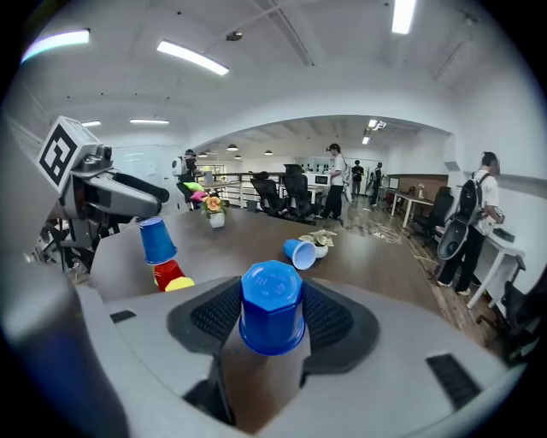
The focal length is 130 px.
Prompt: depth of the upturned blue cup at column 272, row 294
In centimeters, please. No need to be exact.
Response: Approximately 10 cm.

Prompt: depth of pixel column 261, row 195
In centimeters, please. No need to be exact.
Response: Approximately 221 cm.

Prompt: depth of pixel column 238, row 185
In centimeters, please. No need to be exact.
Response: Approximately 333 cm.

